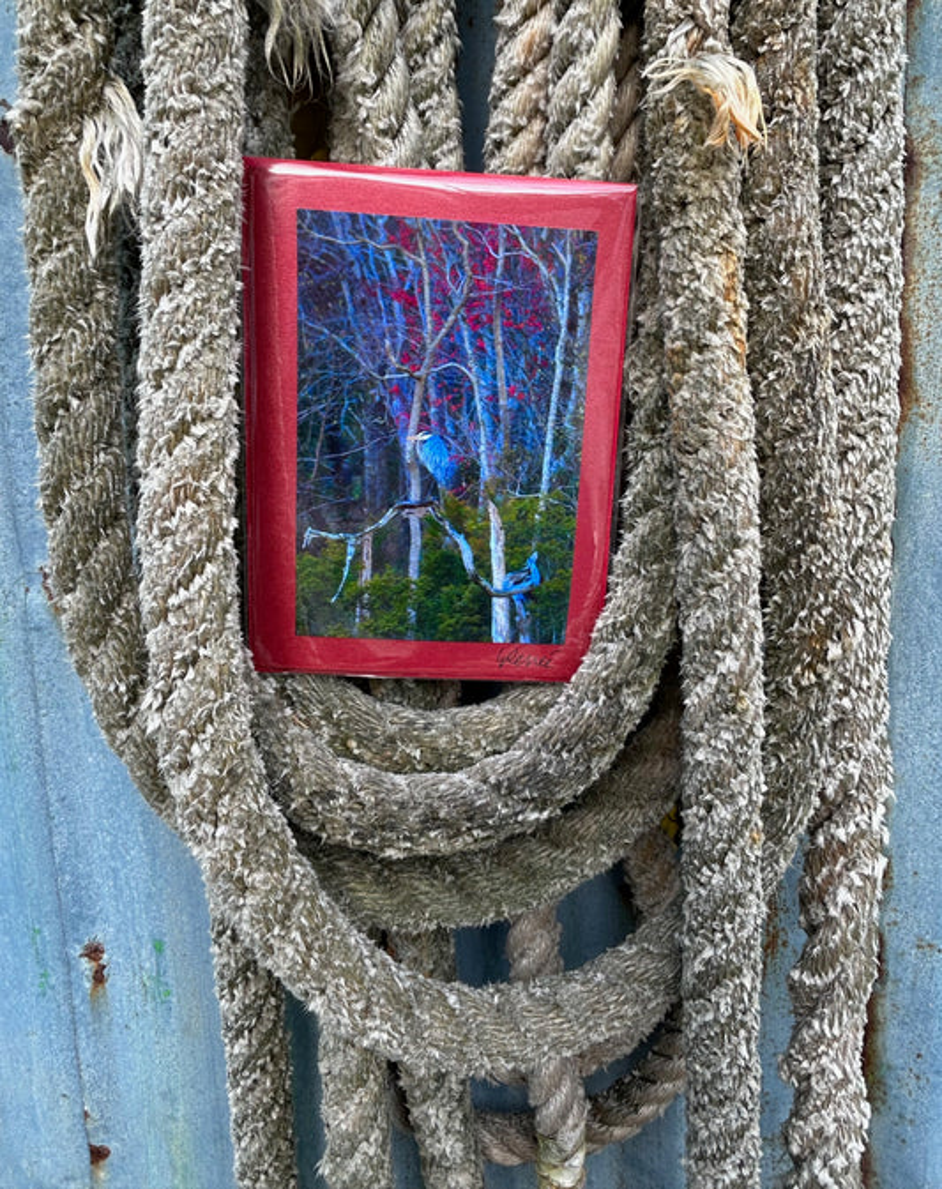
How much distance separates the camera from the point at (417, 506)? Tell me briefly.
434 mm from the camera.
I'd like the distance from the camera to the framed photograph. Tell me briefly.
430 mm or so.
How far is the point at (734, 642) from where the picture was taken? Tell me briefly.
About 413 mm.
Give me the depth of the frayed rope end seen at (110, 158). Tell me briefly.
Maybe 401 mm.
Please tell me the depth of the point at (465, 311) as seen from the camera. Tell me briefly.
Somewhere near 425 mm.
